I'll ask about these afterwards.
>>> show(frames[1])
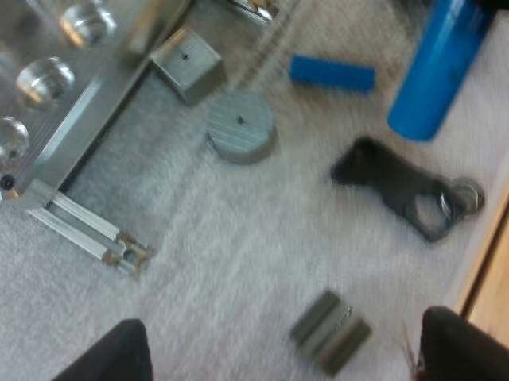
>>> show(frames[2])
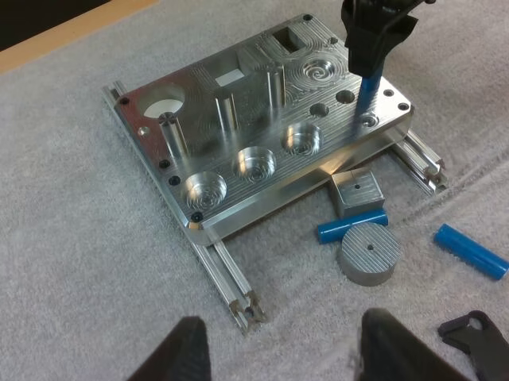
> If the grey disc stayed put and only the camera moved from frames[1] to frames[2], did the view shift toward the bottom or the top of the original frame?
the top
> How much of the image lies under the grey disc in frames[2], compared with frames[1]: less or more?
less
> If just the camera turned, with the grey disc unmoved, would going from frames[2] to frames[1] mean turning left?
no
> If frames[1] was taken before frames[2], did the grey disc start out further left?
yes
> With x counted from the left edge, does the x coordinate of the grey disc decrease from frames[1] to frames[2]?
no
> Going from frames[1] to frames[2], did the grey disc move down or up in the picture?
down
